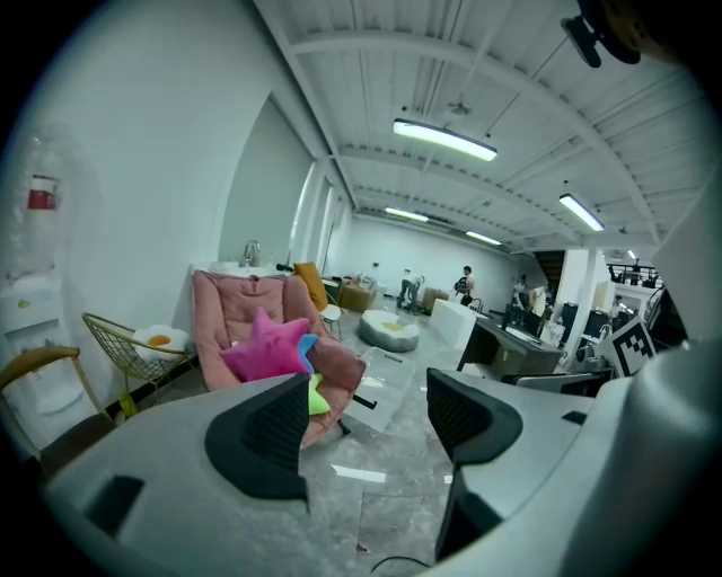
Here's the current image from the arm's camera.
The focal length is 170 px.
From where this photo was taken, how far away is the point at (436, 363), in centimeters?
roughly 198.9 cm

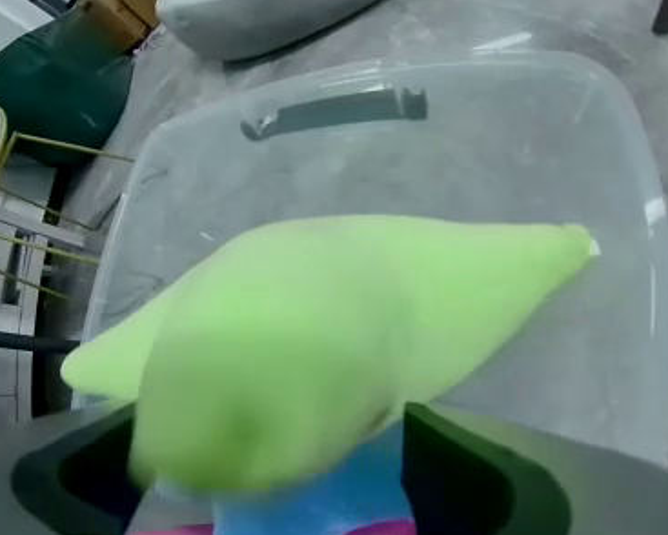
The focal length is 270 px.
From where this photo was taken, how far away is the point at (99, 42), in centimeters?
roughly 91.5 cm

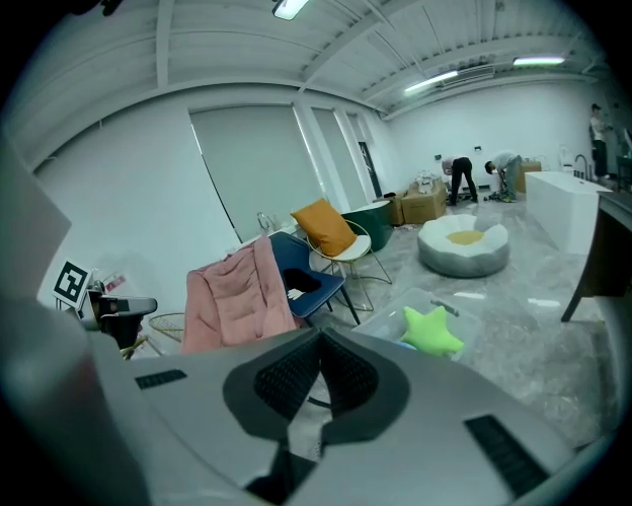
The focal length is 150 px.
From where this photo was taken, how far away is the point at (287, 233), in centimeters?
roughly 118.2 cm

